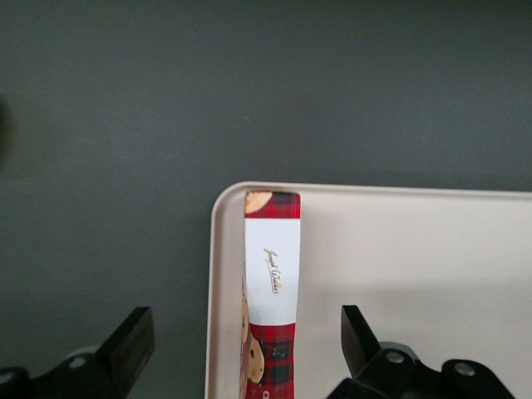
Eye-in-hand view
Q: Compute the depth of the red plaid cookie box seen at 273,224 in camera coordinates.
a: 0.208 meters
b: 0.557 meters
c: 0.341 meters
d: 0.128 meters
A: a
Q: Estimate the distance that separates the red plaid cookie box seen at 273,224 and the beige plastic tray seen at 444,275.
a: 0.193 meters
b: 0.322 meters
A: a
